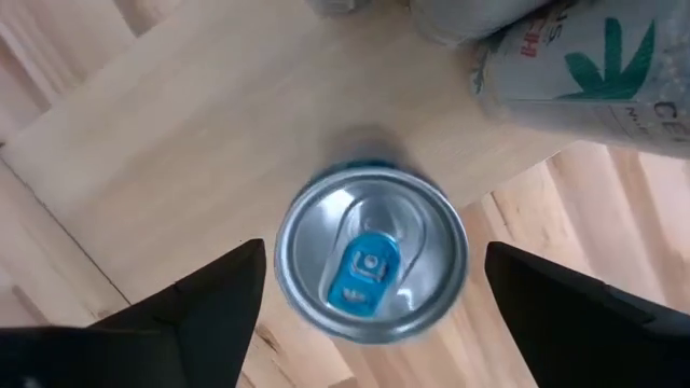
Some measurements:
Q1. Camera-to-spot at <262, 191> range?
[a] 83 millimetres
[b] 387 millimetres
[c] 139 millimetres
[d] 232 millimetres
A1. d

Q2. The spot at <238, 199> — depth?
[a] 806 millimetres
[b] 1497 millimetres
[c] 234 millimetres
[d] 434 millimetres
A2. c

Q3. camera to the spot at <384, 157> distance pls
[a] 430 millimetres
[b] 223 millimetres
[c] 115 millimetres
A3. b

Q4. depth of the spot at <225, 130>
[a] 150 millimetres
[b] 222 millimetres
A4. b

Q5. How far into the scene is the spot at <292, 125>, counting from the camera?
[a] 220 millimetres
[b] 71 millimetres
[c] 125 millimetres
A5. a

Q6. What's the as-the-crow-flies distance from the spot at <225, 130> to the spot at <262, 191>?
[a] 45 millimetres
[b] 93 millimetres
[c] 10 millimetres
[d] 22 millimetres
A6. a

